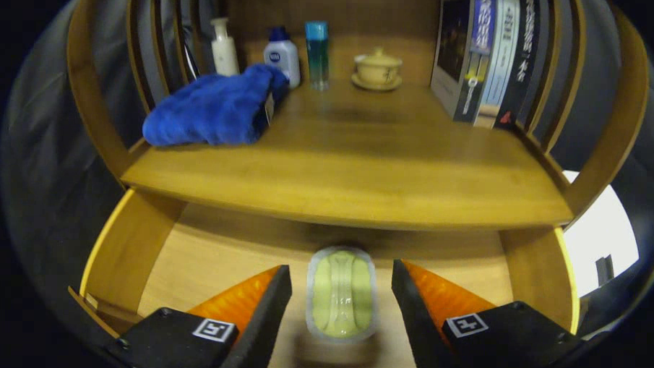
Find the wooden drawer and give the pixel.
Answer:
(121, 251)

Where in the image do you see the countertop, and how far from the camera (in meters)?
[349,172], 0.210 meters

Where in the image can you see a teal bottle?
[316,54]

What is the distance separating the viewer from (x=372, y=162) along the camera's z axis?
0.718 feet

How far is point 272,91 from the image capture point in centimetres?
30.6

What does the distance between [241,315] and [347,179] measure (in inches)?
5.96

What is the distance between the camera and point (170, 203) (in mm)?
302

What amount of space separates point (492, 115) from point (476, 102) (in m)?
0.036

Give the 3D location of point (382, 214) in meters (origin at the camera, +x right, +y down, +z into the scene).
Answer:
(0.042, 0.027, 0.172)

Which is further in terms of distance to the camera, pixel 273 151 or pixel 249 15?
pixel 249 15

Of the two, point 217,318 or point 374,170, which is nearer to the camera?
point 217,318

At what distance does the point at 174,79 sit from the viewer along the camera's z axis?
30.2 cm

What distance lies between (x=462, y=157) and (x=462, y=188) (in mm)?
53

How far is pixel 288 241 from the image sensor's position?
27.9 cm

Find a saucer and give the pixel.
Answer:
[380, 87]

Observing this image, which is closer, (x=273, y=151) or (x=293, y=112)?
(x=273, y=151)

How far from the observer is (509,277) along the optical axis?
0.660 feet

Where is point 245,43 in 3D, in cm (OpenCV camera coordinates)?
(-19.6, -36.4, 41.5)

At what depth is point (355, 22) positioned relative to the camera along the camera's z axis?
13.74 inches

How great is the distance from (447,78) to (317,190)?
0.947 ft

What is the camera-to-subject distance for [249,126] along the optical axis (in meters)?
0.246

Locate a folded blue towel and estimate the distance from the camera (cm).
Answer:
[215, 108], 24.4 cm

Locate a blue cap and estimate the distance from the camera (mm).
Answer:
[278,34], 345 mm
